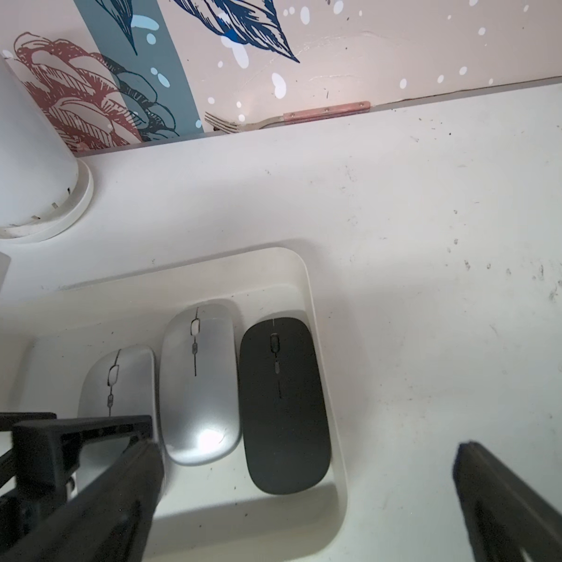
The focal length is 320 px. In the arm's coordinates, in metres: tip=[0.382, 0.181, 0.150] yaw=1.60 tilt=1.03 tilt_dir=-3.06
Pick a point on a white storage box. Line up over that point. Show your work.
White storage box: at (306, 292)
Spot straight below the gripper: (321, 475)
Gap right in the picture ≈ -0.008 m
Gap up in the picture ≈ 0.121 m
Picture right, in the arm's axes = (cos(yaw), sin(yaw)) = (cos(1.60), sin(1.60)) = (-0.029, 1.000)
Picture up, in the arm's axes = (-sin(yaw), cos(yaw)) = (-1.000, -0.029)
Move = gap right · picture right + gap up · picture up = -0.008 · (-0.029, 1.000) + 0.121 · (-1.000, -0.029) = (-0.121, -0.012) m
New position = tip + move = (0.382, 0.181) + (-0.121, -0.012) = (0.261, 0.169) m
Length of the move = √((-0.121)² + (-0.012)²) = 0.122 m
Lined up to begin with (within 0.02 m)? 0.122 ≥ 0.02, so no
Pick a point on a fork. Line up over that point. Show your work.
Fork: at (292, 117)
Spot straight below the gripper: (321, 475)
Gap right in the picture ≈ -0.031 m
Gap up in the picture ≈ 0.393 m
Picture right, in the arm's axes = (cos(yaw), sin(yaw)) = (cos(1.60), sin(1.60)) = (-0.029, 1.000)
Picture up, in the arm's axes = (-sin(yaw), cos(yaw)) = (-1.000, -0.029)
Move = gap right · picture right + gap up · picture up = -0.031 · (-0.029, 1.000) + 0.393 · (-1.000, -0.029) = (-0.392, -0.042) m
New position = tip + move = (0.382, 0.181) + (-0.392, -0.042) = (-0.010, 0.139) m
Length of the move = √((-0.392)² + (-0.042)²) = 0.394 m
Lined up to begin with (within 0.02 m)? 0.394 ≥ 0.02, so no
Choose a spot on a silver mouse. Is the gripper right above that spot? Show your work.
Silver mouse: at (117, 379)
Spot straight below the gripper: (321, 475)
Gap right in the picture ≈ -0.145 m
Gap up in the picture ≈ 0.055 m
Picture right, in the arm's axes = (cos(yaw), sin(yaw)) = (cos(1.60), sin(1.60)) = (-0.029, 1.000)
Picture up, in the arm's axes = (-sin(yaw), cos(yaw)) = (-1.000, -0.029)
Move = gap right · picture right + gap up · picture up = -0.145 · (-0.029, 1.000) + 0.055 · (-1.000, -0.029) = (-0.051, -0.147) m
New position = tip + move = (0.382, 0.181) + (-0.051, -0.147) = (0.331, 0.034) m
Length of the move = √((-0.051)² + (-0.147)²) = 0.156 m
Lined up (within 0.02 m)? 0.156 ≥ 0.02, so no
